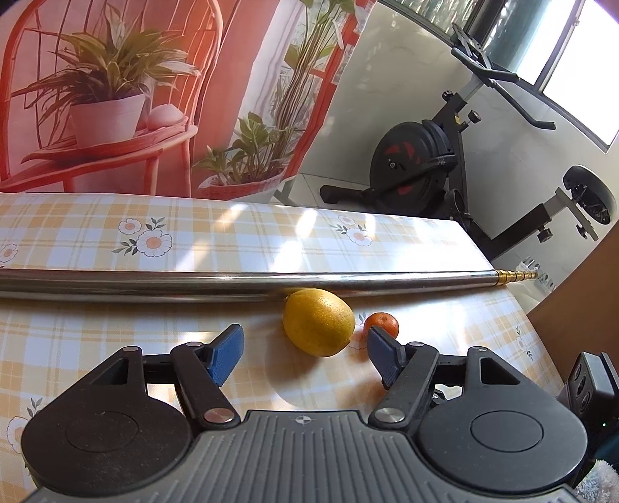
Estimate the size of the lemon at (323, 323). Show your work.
True span ≈ 5.9 cm
Edges: (284, 311), (351, 333)
Span in pixels = √((351 - 284)² + (333 - 311)²) = 71 px
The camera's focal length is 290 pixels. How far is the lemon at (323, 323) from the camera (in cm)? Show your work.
Distance = focal length · true span / span in pixels = 290 · 5.9 / 71 = 24.1 cm
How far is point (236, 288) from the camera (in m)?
0.244
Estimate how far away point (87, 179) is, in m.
0.401
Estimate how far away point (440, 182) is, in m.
1.032
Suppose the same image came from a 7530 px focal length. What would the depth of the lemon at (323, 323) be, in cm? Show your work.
Distance = focal length · true span / span in pixels = 7530 · 5.9 / 71 = 625.7 cm
